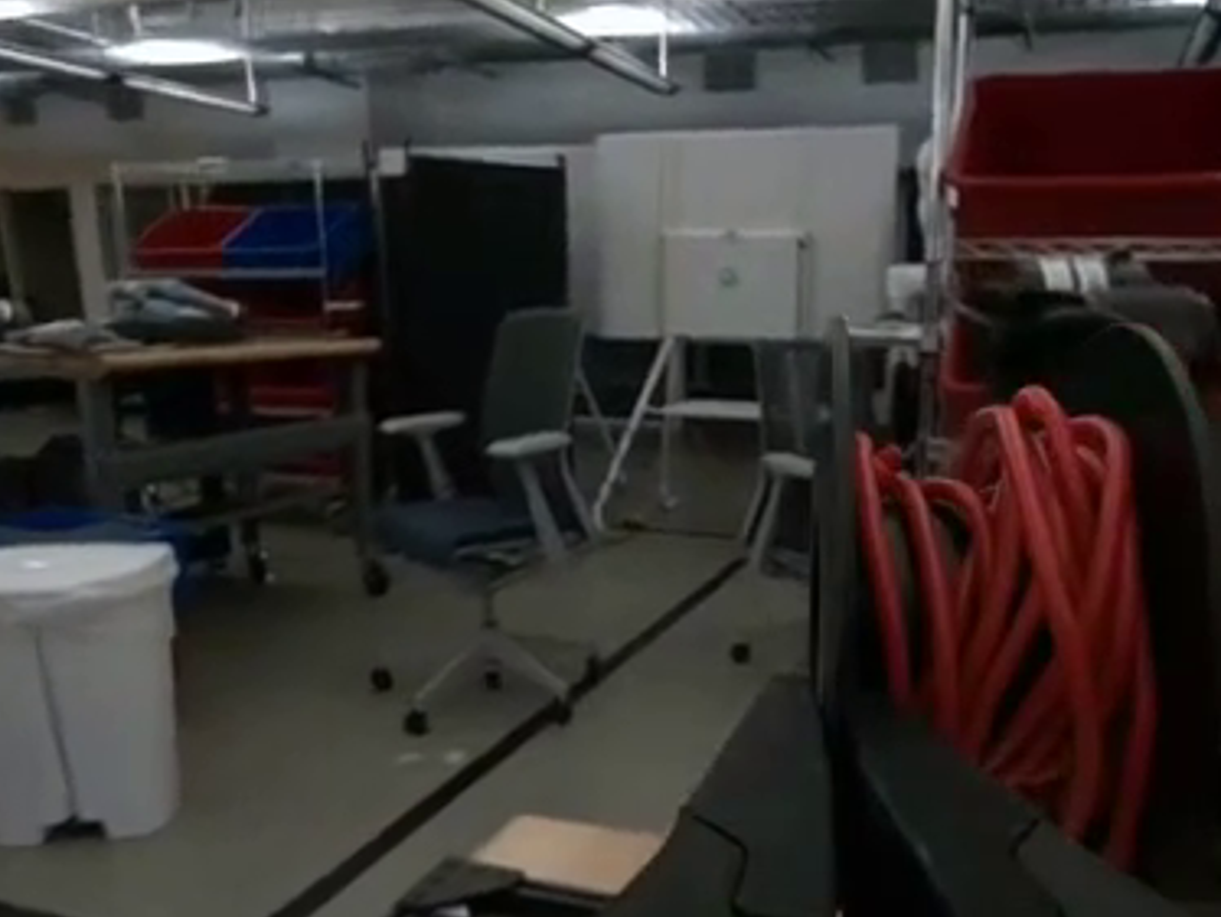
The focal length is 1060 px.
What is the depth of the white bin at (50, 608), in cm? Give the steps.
True span ~ 60.6 cm
Opposite edges: (50, 546), (54, 823)
Span in the image = sqrt((54 - 50)**2 + (823 - 546)**2) = 277 px
Distance = focal length * true span / span in the image = 1060 * 60.6 / 277 = 231.9 cm
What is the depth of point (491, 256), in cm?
457.3
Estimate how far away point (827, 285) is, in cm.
490.2
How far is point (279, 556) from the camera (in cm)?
455.7
